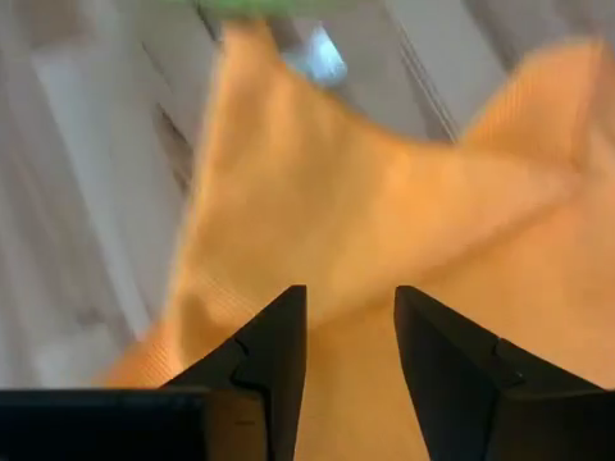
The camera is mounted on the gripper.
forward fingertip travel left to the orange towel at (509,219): 0.084 m
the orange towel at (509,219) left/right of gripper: right
